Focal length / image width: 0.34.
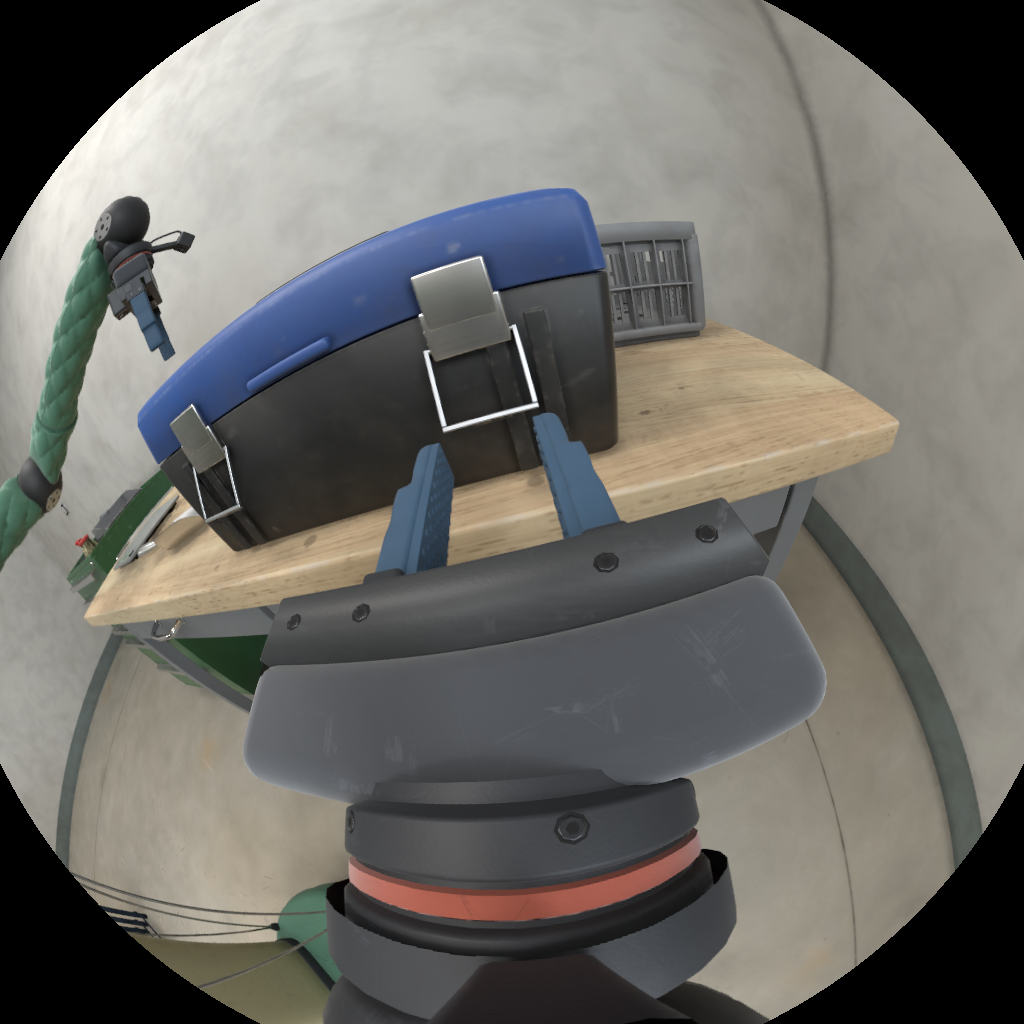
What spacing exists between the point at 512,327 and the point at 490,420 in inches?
2.11

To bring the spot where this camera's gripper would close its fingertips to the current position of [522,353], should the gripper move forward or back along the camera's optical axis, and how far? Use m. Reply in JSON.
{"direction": "forward", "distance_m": 0.021}

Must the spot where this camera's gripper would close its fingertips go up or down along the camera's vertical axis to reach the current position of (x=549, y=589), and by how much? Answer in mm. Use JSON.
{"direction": "down", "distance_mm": 42}

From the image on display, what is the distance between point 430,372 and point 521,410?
55 millimetres

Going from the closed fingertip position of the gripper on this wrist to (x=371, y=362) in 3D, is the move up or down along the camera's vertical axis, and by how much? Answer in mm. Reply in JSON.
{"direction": "up", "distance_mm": 59}

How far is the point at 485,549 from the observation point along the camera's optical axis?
22.5 centimetres

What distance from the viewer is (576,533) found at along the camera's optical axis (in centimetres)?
8.6

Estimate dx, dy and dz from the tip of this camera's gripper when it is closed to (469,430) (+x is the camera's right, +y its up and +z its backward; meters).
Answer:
(-0.018, 0.024, -0.066)

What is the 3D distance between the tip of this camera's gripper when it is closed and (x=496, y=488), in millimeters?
88

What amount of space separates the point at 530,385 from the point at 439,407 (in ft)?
0.166

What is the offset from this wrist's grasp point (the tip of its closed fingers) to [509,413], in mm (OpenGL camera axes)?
(8, 24, -28)

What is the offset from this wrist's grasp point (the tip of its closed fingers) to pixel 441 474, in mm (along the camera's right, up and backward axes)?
(-19, -13, 15)

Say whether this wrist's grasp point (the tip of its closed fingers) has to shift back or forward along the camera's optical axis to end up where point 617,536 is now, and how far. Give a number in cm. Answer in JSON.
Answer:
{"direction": "back", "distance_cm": 8.6}

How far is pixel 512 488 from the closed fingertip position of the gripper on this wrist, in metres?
0.084

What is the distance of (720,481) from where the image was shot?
7.96 inches

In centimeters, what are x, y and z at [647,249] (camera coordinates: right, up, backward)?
(17.1, 33.1, -32.1)

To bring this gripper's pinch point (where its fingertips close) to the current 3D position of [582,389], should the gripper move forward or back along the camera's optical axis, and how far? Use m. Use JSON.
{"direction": "forward", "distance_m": 0.052}

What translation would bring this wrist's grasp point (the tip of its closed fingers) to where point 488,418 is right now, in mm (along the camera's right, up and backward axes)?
(-3, 22, -29)

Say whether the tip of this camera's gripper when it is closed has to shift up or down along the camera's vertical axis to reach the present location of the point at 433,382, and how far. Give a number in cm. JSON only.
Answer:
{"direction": "up", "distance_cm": 4.3}

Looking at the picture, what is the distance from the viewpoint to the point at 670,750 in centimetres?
3.4
